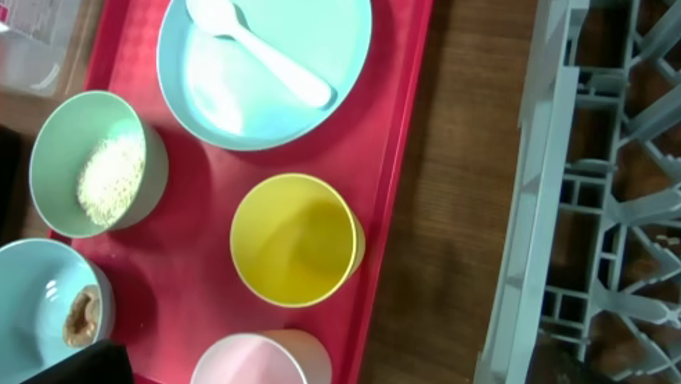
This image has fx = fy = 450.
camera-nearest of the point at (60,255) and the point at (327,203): the point at (327,203)
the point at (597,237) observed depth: 11 inches
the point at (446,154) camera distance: 13 inches
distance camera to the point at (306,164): 14 inches
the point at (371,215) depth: 13 inches
